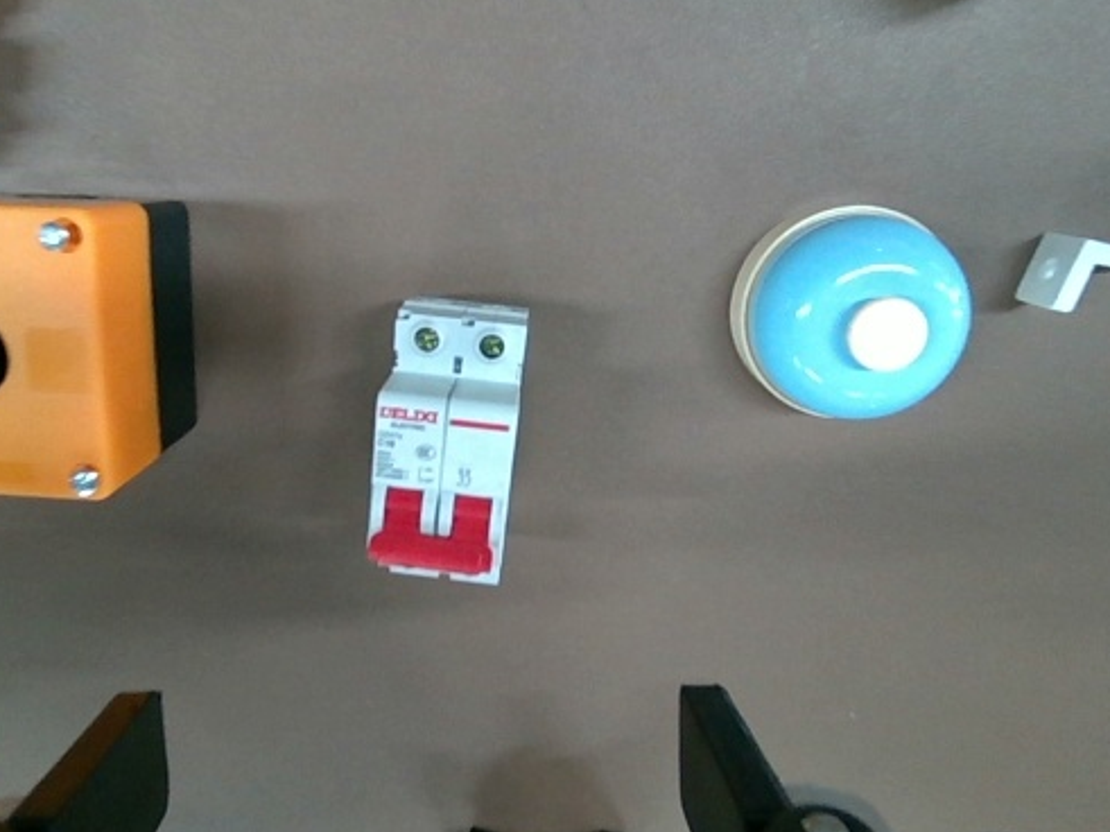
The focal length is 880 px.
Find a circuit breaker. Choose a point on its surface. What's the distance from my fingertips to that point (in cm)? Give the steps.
Where the fingertips would meet: at (422, 704), depth: about 16.4 cm
Circuit breaker: at (446, 414), depth: about 21.9 cm
Ahead = object depth - fingertip depth = 21.9 - 16.4 = 5.5 cm
Right of the fingertips: about 0.2 cm
Down from the fingertips: about -5.2 cm
Total distance = sqrt(ahead^2 + right^2 + down^2) = sqrt(5.5^2 + 0.2^2 + (-5.2)^2) = 7.6 cm
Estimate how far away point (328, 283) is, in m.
0.278
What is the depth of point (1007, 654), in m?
0.293
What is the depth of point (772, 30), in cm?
24.9
